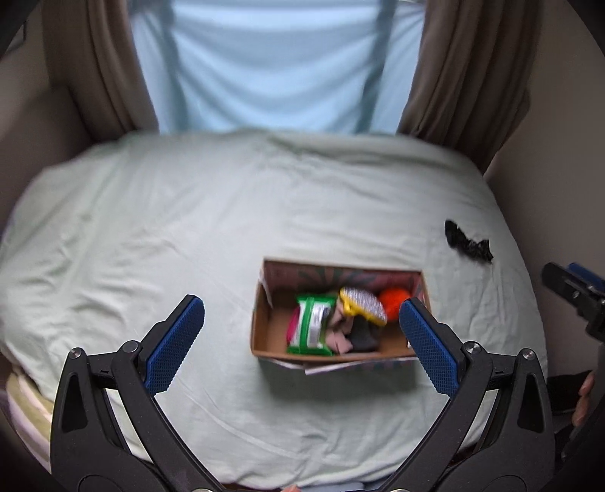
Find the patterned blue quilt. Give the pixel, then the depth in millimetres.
No patterned blue quilt visible.
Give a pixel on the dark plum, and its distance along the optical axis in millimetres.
Dark plum not visible.
Give the pixel coordinates of the green wipes pack.
[312, 329]
Taking pixel [234, 266] as the reference, how far behind it is the light blue cloth @ [276, 64] in depth? (in millimetres)
264
Locate a cardboard box with one point.
[264, 342]
